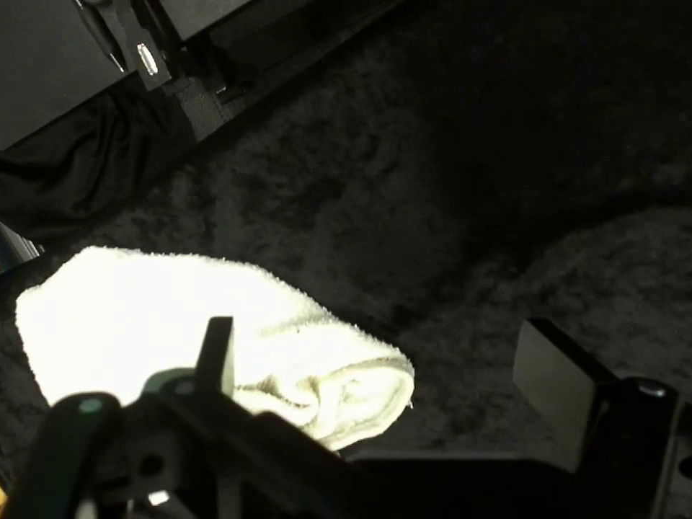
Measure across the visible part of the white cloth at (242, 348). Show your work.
True size: about 24.7 cm
Endpoints: (16, 312), (413, 376)
Apparent size = sqrt((413 - 16)^2 + (376 - 312)^2) = 402 px
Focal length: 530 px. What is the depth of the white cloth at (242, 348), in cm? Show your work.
Distance = focal length * true size / apparent size = 530 * 24.7 / 402 = 32.6 cm
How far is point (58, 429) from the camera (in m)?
0.100
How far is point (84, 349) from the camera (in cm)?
33.5
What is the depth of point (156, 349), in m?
0.321
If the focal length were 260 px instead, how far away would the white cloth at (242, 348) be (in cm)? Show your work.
Distance = focal length * true size / apparent size = 260 * 24.7 / 402 = 16.0 cm
